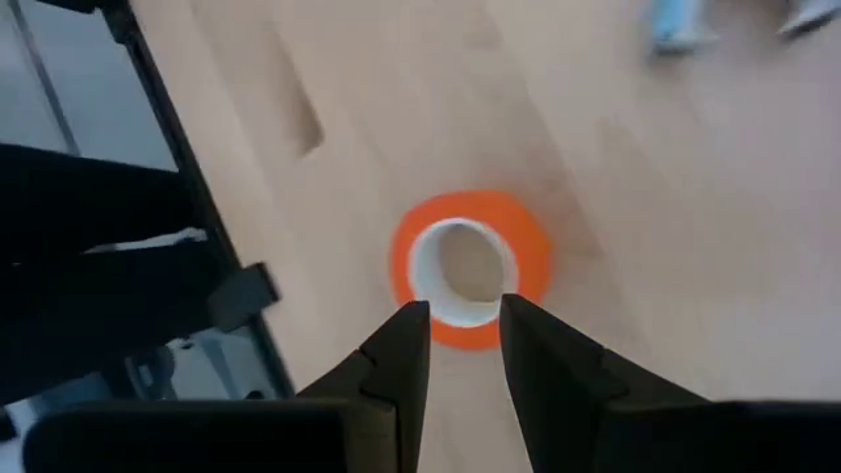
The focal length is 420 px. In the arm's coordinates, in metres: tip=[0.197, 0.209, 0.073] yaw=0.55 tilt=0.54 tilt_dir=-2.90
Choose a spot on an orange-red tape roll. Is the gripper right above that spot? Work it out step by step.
Orange-red tape roll: pixel (486, 210)
Spot straight below the gripper: (518, 268)
Error right in the picture: about -0.014 m
Error up in the picture: about 0.019 m
Picture right, in the arm's axes = (cos(yaw), sin(yaw)) = (cos(0.55), sin(0.55)) = (0.853, 0.523)
Picture up, in the arm's axes = (-sin(yaw), cos(yaw)) = (-0.523, 0.853)
Move = error right * picture right + error up * picture up = -0.014 * (0.853, 0.523) + 0.019 * (-0.523, 0.853) = (-0.022, 0.009) m
Target = tip + move = (0.197, 0.209) + (-0.022, 0.009) = (0.175, 0.218) m
Length of the move = sqrt((-0.022)^2 + 0.009^2) = 0.024 m
Lined up (within 0.02 m)? 0.024 >= 0.02, so no
